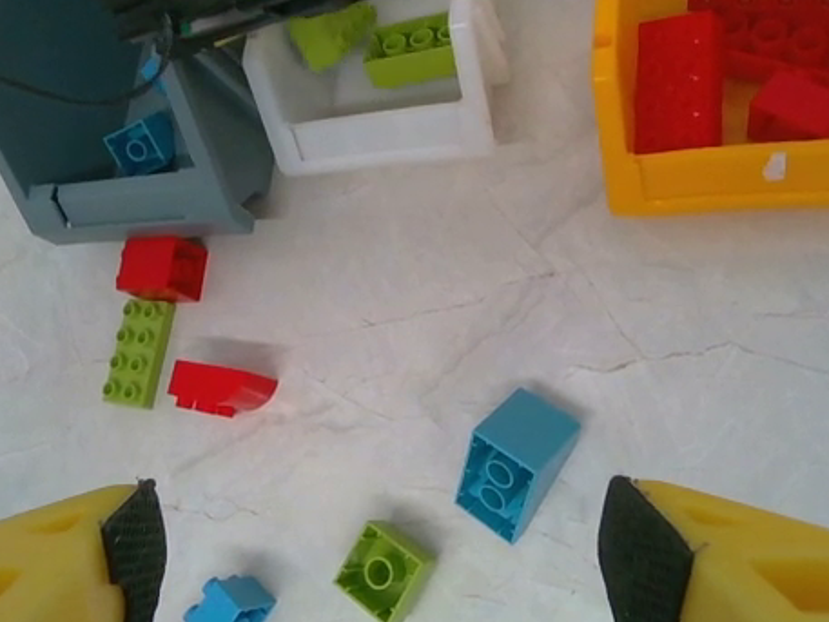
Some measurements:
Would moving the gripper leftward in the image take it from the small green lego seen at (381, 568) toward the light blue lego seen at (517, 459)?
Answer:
No.
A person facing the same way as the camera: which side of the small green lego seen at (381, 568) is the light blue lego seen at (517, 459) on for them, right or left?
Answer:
Right.
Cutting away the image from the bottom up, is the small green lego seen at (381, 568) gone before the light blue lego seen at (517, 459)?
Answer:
Yes.
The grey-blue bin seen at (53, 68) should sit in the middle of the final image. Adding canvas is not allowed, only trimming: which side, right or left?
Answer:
Right.
